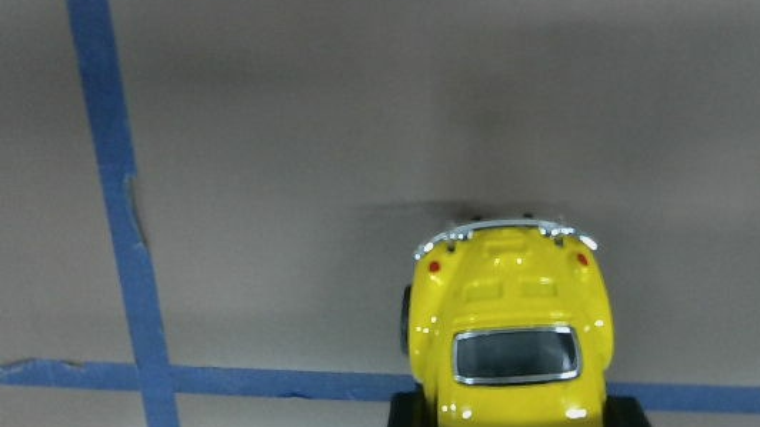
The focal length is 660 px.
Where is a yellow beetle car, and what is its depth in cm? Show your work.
Location: (506, 327)
Edges: (416, 378), (603, 378)
Size in the image = 603 - 416 = 187 px
Actual size ≈ 4.0 cm
Depth = focal length · actual size / size in the image = 660 · 4.0 / 187 = 14.1 cm
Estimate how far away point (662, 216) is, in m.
0.173
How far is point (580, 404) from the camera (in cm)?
13.3
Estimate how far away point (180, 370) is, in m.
0.196
